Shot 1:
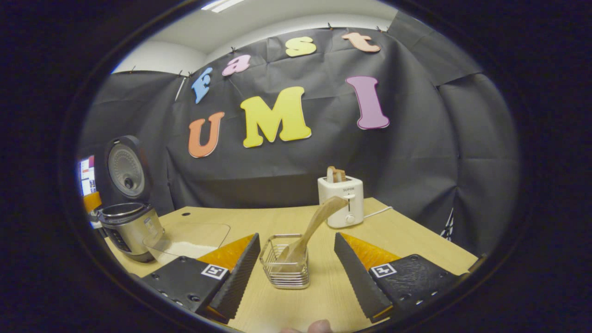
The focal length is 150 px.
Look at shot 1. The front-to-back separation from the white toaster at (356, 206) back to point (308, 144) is 23.5 cm.
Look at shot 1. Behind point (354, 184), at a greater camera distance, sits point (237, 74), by 30.6 cm.
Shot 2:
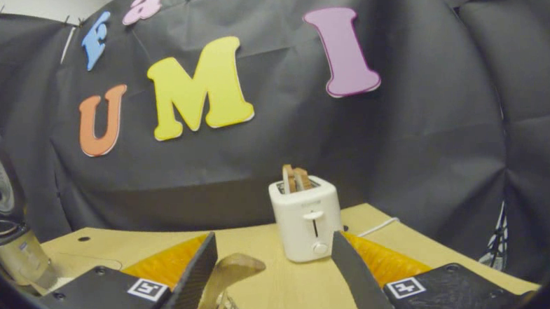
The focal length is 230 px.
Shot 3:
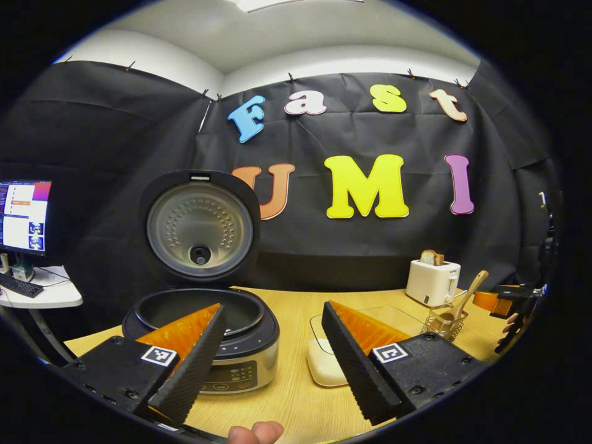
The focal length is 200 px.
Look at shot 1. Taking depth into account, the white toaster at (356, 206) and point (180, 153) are 119.7 cm apart.
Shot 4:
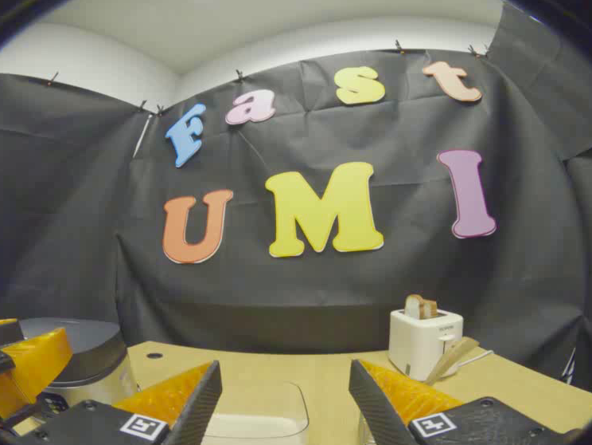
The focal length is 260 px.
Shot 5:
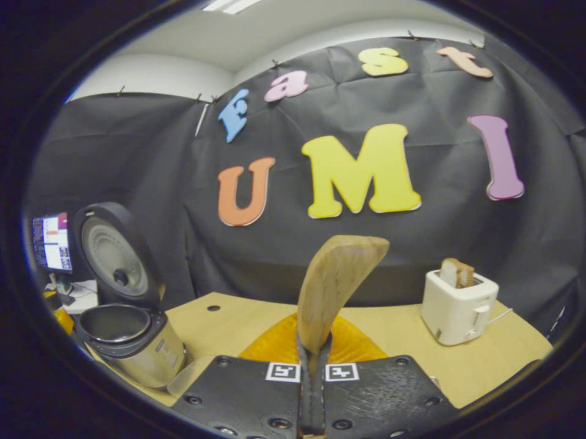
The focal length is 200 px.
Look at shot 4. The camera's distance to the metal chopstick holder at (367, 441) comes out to 20.3 cm.
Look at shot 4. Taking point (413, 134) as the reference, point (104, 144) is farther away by 25.4 cm.
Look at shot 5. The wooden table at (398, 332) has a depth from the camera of 38.4 cm.
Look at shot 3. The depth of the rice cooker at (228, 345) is 17.3 cm.
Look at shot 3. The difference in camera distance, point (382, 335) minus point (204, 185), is -19.5 cm.
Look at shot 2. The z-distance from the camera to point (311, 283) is 33.7 cm.
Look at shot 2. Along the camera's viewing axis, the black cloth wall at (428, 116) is 54.9 cm out.
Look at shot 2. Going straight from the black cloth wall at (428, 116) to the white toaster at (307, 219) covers 48.3 cm.
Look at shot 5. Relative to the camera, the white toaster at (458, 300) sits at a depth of 25.6 cm.
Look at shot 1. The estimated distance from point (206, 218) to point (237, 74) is 105.8 cm.
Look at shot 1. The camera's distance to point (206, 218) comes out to 66.6 cm.
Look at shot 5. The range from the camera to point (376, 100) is 57.6 cm.
